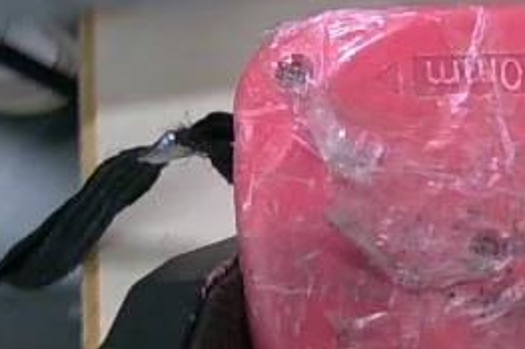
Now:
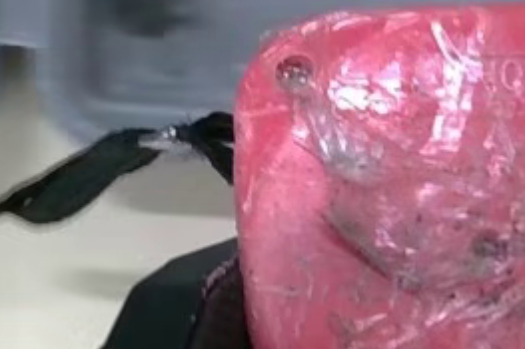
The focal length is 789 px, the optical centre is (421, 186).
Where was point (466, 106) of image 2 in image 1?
moved
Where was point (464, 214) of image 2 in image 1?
moved
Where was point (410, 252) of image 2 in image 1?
moved
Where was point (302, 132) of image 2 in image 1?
moved
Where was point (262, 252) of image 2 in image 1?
moved
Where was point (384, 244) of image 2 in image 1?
moved
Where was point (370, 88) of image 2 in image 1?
moved
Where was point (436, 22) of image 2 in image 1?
moved
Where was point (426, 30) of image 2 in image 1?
moved
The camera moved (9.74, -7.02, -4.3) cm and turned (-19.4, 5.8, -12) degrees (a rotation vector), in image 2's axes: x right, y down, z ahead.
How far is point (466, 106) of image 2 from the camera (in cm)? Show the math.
Same point in image 1: it moved, so can't triangulate
Estimated depth: about 8.8 cm
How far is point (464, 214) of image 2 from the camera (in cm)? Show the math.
Same point in image 1: it moved, so can't triangulate
Estimated depth: about 8.6 cm
